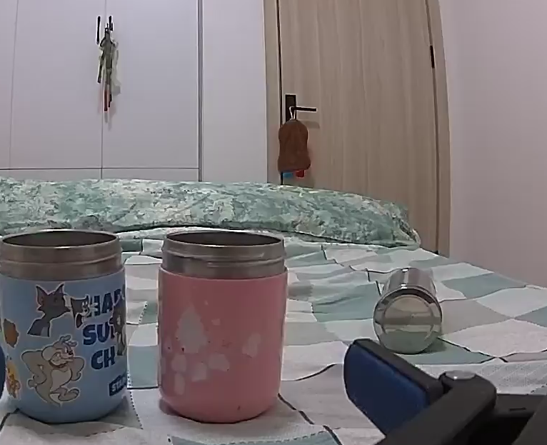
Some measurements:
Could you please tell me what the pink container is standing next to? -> The pink container is standing next to the blue container with cartoon pictures.
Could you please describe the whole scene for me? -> Two open metal-rimmed containers, one blue with cartoon pictures and one pink with pale patches, stand on a checked bed cover, with a shiny silver cylinder lying to their right. Part of a dark gripper shows in the lower right. Behind the bed are white cabinet doors and a light wooden door with something brown hanging from its handle.
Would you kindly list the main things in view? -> Blue container, pink container, silver cylinder, bed, white cabinet, wooden door, gripper
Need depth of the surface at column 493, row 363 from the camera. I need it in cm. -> 40.2 cm.
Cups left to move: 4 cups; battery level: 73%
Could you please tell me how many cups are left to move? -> 4 cups
